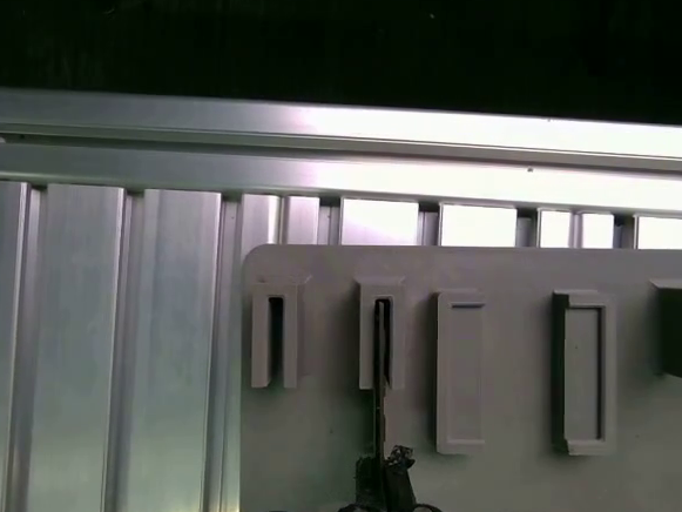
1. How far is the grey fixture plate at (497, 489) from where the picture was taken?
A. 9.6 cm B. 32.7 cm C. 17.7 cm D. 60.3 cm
C.
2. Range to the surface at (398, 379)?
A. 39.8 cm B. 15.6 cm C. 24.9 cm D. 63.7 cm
B.
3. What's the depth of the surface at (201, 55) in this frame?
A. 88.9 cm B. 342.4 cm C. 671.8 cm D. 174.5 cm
A.
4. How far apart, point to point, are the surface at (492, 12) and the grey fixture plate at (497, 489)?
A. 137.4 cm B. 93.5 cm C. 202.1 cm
B.
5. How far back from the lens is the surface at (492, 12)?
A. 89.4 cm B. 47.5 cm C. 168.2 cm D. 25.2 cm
A.
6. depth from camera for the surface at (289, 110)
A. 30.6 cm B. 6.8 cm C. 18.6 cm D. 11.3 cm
C.
